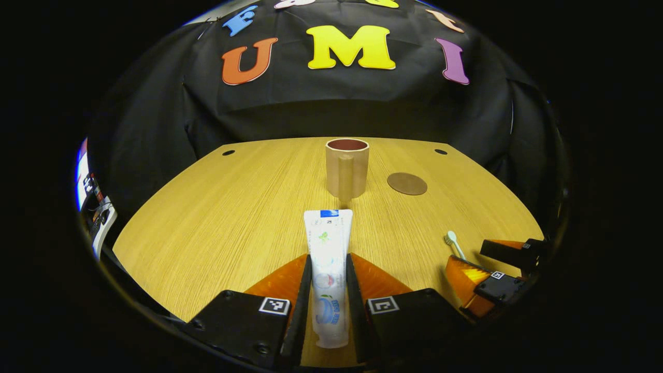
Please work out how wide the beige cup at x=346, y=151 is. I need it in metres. Best guess: 0.066m.
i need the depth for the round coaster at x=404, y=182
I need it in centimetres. That's 33.2cm.
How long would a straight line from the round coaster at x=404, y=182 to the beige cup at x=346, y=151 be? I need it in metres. approx 0.171m
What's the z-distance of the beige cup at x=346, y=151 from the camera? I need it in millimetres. Around 241mm.
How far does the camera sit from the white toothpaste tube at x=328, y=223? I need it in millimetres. 135mm or so.
